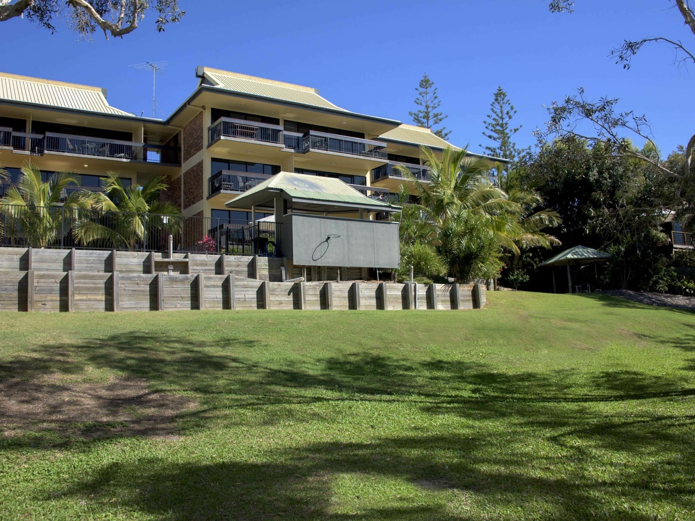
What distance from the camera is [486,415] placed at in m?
7.33

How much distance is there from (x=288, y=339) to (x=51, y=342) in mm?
3895

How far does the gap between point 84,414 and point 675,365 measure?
10.6 m

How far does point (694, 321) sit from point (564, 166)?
8.59 m

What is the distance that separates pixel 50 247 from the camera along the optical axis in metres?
17.1

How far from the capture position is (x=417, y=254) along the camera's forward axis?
20.8m

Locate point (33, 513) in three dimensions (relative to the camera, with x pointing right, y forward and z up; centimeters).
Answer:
(-222, 407, -179)

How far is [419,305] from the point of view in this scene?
16.9m

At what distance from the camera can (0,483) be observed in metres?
4.44

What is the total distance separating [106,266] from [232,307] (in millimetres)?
4195

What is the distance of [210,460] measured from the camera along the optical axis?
17.3ft

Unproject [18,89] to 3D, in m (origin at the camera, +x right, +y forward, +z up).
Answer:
(-17.77, 31.06, 9.26)

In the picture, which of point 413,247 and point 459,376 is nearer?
point 459,376

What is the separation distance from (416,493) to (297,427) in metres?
1.99

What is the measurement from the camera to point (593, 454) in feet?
19.2

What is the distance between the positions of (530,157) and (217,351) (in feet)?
47.4

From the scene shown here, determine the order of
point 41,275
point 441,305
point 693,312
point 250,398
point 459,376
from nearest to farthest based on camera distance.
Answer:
point 250,398 → point 459,376 → point 41,275 → point 441,305 → point 693,312

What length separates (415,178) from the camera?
103ft

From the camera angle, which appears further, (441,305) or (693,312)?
(693,312)

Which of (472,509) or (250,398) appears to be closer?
(472,509)

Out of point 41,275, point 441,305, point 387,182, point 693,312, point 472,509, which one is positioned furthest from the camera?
point 387,182

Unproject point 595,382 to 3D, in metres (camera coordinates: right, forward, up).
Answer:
(4.16, 9.57, -2.05)

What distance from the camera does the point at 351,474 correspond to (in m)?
5.14
